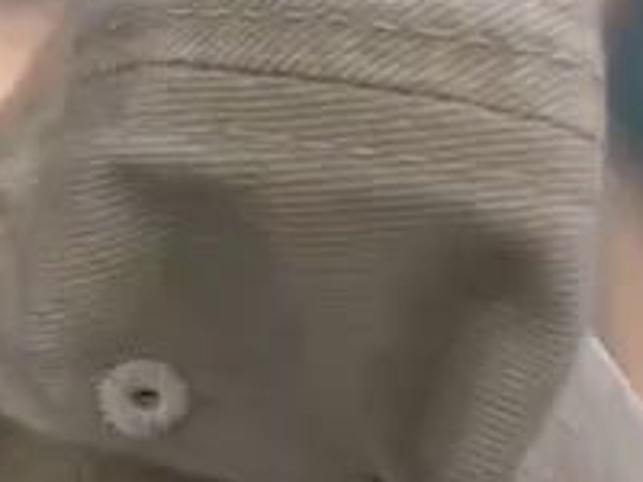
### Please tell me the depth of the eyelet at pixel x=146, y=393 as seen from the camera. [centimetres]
About 11.5 cm.

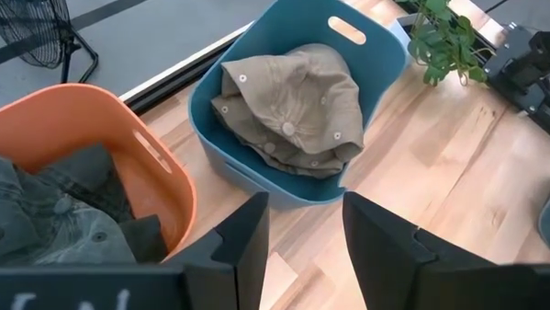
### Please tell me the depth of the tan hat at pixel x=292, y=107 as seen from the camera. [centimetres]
About 34.4 cm.

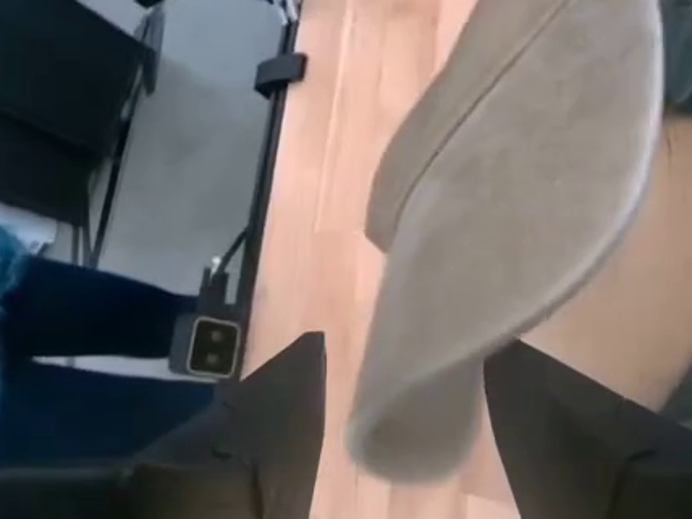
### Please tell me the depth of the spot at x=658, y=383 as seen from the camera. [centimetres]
About 25.9 cm.

